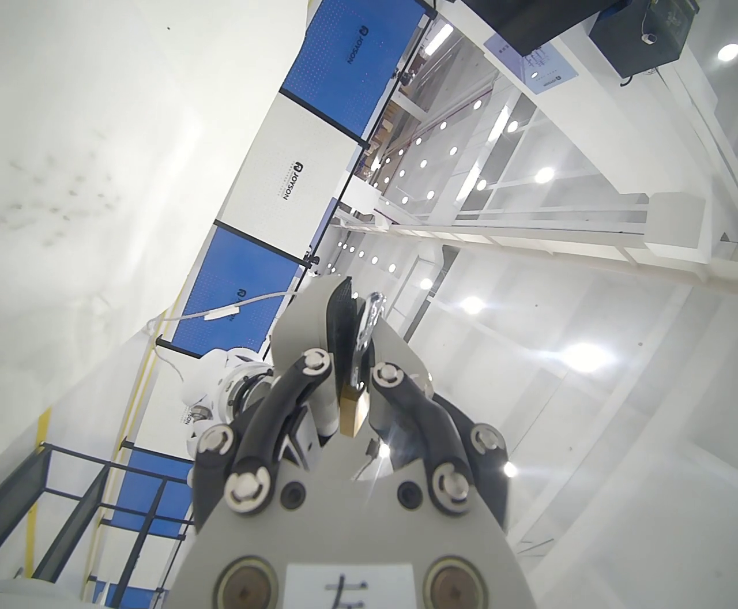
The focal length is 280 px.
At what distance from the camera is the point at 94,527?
11.564 ft

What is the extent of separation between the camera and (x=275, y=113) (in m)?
2.657

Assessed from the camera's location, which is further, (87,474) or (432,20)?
(432,20)

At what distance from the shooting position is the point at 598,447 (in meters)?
3.606

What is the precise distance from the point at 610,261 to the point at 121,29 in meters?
5.762

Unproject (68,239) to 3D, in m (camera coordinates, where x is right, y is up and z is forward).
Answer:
(-0.203, 0.046, 0.179)

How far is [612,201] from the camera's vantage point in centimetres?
406.7

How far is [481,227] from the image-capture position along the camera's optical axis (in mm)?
5628

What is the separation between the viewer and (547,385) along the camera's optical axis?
170.19 inches

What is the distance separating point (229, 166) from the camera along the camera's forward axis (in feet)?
1.529

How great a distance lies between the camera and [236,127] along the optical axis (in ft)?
1.319

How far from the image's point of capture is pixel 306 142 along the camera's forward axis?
277.5cm

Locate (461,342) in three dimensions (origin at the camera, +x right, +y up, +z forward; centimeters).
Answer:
(213.3, -78.6, 569.1)

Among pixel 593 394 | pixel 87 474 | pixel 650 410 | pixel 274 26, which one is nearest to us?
pixel 274 26

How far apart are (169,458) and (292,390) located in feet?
15.798

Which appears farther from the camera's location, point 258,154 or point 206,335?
point 206,335

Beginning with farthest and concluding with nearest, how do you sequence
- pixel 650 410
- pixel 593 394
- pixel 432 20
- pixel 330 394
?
pixel 593 394 → pixel 650 410 → pixel 432 20 → pixel 330 394

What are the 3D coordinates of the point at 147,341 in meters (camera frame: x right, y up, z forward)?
(-2.278, -0.391, 2.882)

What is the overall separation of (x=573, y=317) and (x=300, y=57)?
16.801 ft

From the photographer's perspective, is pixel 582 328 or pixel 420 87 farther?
pixel 420 87

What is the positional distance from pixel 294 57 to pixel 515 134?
710.6 centimetres

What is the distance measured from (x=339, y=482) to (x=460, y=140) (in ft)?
28.215

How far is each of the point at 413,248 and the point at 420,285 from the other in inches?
48.55
